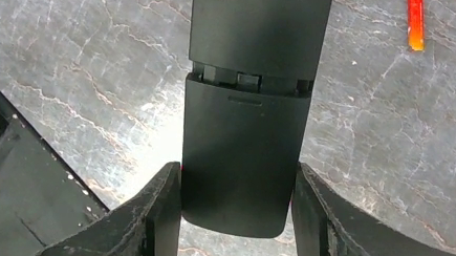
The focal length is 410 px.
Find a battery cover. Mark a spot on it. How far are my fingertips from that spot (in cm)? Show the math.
Where the fingertips would meet: at (236, 171), depth ≈ 14.9 cm
Battery cover: at (239, 157), depth ≈ 13.1 cm
Forward = object depth - fingertip depth = 13.1 - 14.9 = -1.8 cm
Right of the fingertips ≈ 0.1 cm
Down from the fingertips ≈ -0.7 cm
Distance = sqrt(forward^2 + right^2 + down^2) = sqrt((-1.8)^2 + 0.1^2 + (-0.7)^2) = 1.9 cm
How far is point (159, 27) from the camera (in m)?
0.332
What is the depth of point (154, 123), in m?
0.332
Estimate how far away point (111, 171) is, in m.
0.339
